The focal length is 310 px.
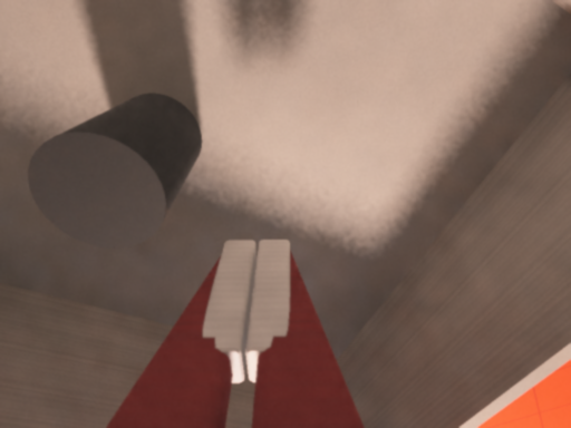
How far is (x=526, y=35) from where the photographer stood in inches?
4.28

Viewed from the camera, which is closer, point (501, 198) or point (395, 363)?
point (501, 198)

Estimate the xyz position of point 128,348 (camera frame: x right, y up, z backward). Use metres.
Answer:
(-0.076, -0.065, -0.152)

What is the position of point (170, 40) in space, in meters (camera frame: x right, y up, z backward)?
(-0.038, 0.058, -0.104)

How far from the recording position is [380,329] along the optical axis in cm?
16.5

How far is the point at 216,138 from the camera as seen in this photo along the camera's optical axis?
0.121 metres

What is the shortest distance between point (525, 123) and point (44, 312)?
8.92 inches

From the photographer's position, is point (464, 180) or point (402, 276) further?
point (402, 276)

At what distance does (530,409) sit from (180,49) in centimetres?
33.4

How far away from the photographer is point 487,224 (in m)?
0.126

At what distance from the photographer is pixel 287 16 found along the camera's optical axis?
0.336 feet

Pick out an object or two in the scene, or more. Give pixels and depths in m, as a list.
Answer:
- cylinder (116, 171): 0.074 m
- bin (317, 156): 0.127 m

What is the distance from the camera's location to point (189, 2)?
0.099 m

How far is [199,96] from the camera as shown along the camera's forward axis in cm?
11.3

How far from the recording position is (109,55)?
0.346ft

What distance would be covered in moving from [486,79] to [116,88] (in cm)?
13.4

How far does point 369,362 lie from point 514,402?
161 mm
